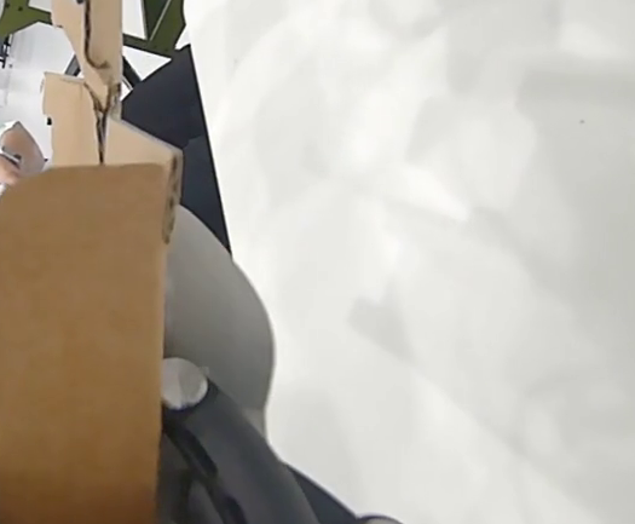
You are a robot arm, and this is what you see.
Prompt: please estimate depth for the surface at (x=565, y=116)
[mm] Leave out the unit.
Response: 266

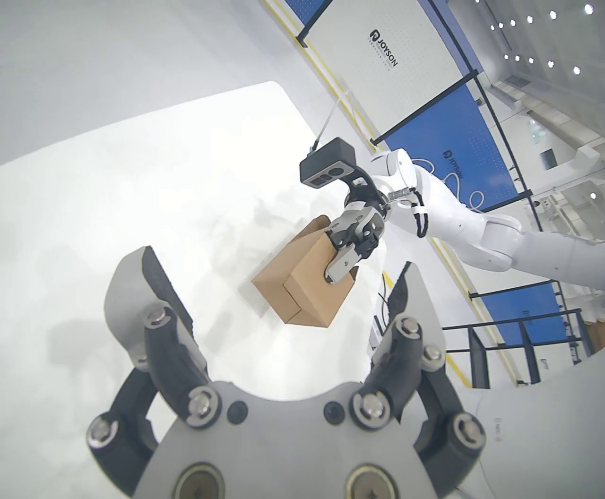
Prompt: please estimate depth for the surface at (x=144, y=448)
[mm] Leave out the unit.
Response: 62

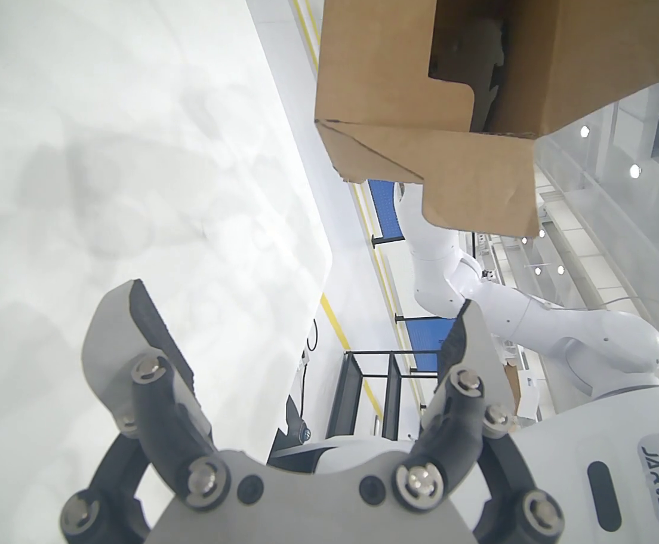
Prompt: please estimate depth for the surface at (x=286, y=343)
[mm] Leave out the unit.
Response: 484

